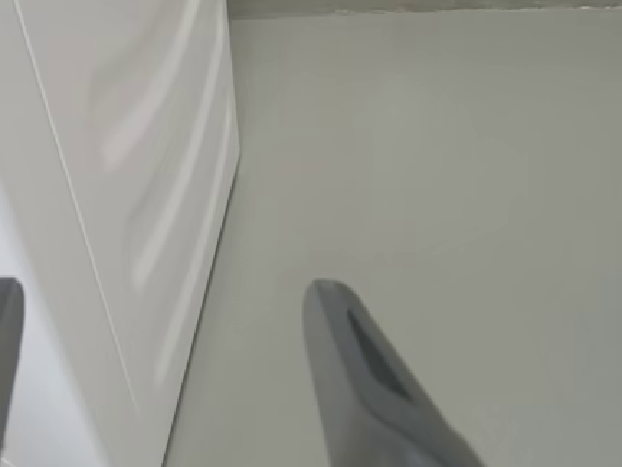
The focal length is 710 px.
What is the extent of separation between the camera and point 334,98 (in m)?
0.776

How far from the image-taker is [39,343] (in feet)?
0.950

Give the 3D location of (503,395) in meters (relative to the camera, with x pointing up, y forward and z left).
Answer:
(-0.108, 0.524, -0.124)

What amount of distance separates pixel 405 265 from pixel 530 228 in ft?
0.363

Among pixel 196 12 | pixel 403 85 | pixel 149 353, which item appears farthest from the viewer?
pixel 403 85

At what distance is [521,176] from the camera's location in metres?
0.682

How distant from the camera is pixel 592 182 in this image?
26.53 inches

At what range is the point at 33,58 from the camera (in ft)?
0.800

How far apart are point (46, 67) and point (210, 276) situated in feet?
1.174

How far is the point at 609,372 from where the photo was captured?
1.761 feet

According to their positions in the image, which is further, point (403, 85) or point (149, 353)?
point (403, 85)

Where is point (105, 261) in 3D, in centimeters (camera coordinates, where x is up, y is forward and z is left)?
(-1.5, 33.6, 10.0)

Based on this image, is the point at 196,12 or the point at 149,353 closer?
the point at 149,353

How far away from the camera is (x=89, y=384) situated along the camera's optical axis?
0.329m

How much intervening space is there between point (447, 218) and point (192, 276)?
0.242 metres

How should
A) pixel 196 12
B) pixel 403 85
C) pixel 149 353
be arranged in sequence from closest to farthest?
1. pixel 149 353
2. pixel 196 12
3. pixel 403 85

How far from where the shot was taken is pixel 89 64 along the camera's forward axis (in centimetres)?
29.8

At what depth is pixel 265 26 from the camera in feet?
2.940

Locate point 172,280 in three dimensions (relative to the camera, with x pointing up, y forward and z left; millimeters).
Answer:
(-32, 467, 93)

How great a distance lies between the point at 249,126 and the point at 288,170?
0.085 meters

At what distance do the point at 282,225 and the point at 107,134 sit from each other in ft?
1.071

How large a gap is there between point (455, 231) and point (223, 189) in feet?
0.649
